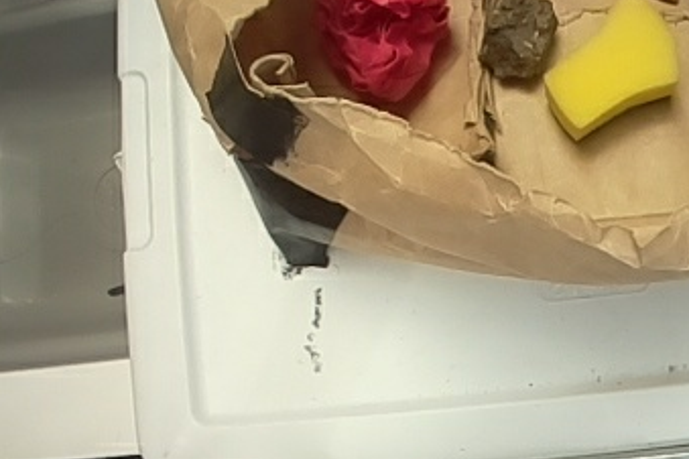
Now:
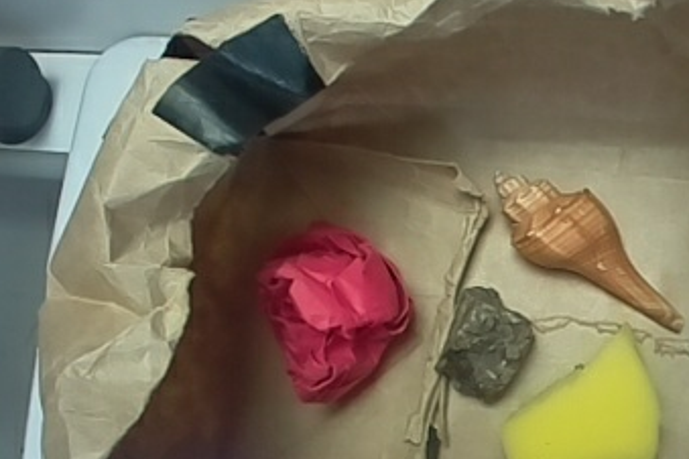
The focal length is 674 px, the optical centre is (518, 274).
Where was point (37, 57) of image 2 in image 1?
out of view
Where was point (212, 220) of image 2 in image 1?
out of view
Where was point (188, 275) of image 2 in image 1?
out of view
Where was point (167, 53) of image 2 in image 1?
out of view
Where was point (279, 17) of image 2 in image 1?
out of view
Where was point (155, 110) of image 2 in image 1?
out of view
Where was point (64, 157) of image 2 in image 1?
out of view
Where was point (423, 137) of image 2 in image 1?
out of view
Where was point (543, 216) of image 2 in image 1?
out of view
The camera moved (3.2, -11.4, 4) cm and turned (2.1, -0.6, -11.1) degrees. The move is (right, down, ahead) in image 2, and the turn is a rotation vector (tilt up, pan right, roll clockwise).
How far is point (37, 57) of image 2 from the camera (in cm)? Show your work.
Match in image 1: out of view, so can't triangulate
Estimated depth ≈ 29.9 cm
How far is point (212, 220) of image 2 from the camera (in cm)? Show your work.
Match in image 1: out of view, so can't triangulate
Estimated depth ≈ 25.8 cm
